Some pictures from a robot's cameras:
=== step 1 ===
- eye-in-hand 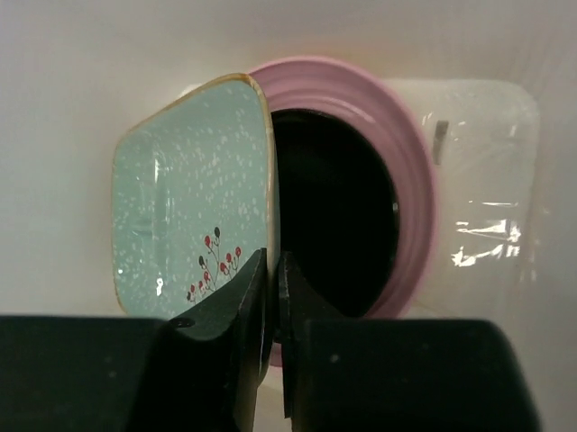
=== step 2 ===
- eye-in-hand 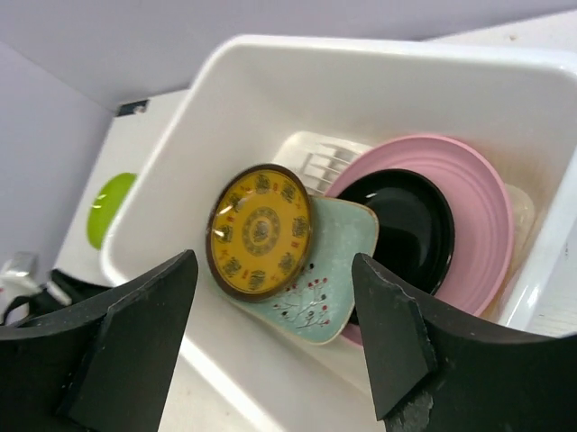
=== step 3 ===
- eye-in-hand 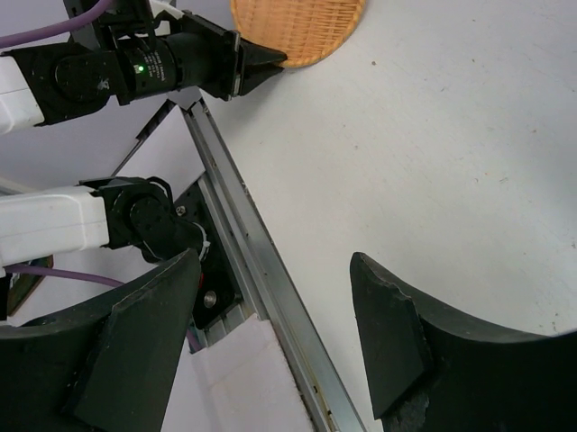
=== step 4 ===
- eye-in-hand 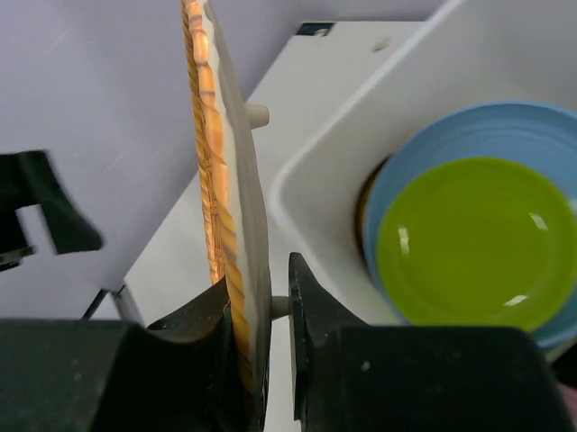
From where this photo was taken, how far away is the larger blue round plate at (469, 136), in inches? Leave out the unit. 12.0
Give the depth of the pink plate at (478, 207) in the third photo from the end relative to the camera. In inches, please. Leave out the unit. 10.8
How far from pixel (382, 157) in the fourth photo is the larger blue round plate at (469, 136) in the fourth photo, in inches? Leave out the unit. 3.7
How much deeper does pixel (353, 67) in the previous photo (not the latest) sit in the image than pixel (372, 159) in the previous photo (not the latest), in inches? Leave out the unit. 2.2
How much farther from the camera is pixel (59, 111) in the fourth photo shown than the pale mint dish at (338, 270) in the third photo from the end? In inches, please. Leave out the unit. 12.2
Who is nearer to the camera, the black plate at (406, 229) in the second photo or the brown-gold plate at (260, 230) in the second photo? black plate
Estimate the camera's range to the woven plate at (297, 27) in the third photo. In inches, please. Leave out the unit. 17.7
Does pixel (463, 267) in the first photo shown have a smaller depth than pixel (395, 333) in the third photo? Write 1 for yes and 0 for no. 0
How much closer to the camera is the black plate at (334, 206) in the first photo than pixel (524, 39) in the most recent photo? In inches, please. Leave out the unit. 3.1
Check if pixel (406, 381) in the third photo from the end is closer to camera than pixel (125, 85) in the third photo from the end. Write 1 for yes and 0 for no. 1
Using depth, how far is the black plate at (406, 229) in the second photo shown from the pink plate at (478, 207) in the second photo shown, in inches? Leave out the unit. 2.5
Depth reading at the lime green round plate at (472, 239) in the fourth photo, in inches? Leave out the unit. 11.2
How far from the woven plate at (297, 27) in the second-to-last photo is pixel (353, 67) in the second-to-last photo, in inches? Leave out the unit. 4.1
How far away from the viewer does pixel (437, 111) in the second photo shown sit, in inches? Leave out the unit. 11.3
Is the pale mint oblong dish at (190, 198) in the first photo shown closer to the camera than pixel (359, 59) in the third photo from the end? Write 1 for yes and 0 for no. 1
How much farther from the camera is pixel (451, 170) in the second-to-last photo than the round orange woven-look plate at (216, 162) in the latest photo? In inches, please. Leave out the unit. 8.5
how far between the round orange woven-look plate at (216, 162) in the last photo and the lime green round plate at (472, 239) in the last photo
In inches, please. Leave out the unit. 10.3
